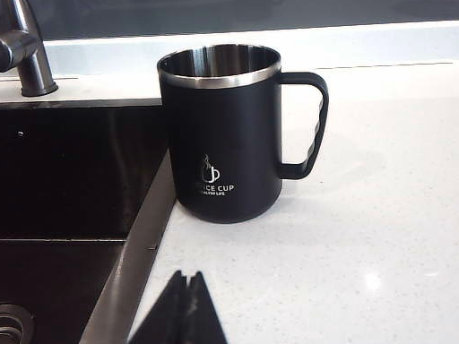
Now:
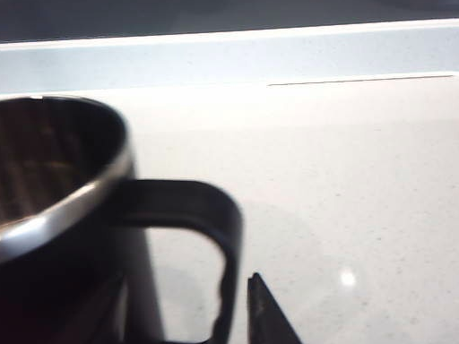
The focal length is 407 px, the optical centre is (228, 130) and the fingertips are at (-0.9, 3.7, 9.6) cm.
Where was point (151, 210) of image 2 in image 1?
[291, 75]
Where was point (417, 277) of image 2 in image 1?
[414, 157]
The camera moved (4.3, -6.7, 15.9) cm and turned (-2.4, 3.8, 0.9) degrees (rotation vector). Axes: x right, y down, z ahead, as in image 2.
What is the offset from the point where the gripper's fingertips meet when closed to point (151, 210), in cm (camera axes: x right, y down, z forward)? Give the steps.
In image 1: (291, 75)
Lens distortion: small
Corrected for the turn = (291, 75) rotated by (2.4, -3.8, -0.9) degrees = (263, 57)
Parallax in y = 57 - 210 = -153 px
Pixels from centre = 57 - 130 = -73 px
Depth = (focal length * move down - pixels from centre * move ahead) / parallax = (407 * (-6.7) - (-73) * 15.9) / (-153) = (-2726.9 - (-1160.7)) / (-153) = -1566.2 / (-153) = 10.2 cm
Right of the camera = (x - centre x) * depth / focal length = (151 - 228) * 10.2 / 407 = -1.9 cm
Down from the camera = (y - centre y) * depth / focal length = (210 - 130) * 10.2 / 407 = 2.0 cm
From the fingertips = (right, down, depth) - fingertips = (-1.9, 2.0, 10.2) - (-0.9, 3.7, 9.6) = (-1.0, -1.7, 0.6) cm
Would closing now pinch that exact spot? maybe
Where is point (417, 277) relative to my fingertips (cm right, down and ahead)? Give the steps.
In image 1: (414, 157)
Lens distortion: small
Corrected for the turn = (414, 157) rotated by (2.4, -3.8, -0.9) degrees = (382, 137)
Parallax in y = 137 - 277 = -140 px
Pixels from centre = 137 - 130 = 7 px
Depth = (focal length * move down - pixels from centre * move ahead) / parallax = (407 * (-6.7) - 7 * 15.9) / (-140) = (-2726.9 - 111.3) / (-140) = -2838.2 / (-140) = 20.3 cm
Right of the camera = (x - centre x) * depth / focal length = (417 - 228) * 20.3 / 407 = 9.4 cm
Down from the camera = (y - centre y) * depth / focal length = (277 - 130) * 20.3 / 407 = 7.3 cm
From the fingertips = (right, down, depth) - fingertips = (9.4, 7.3, 20.3) - (-0.9, 3.7, 9.6) = (10.3, 3.6, 10.7) cm
Would closing now pinch that exact spot? no
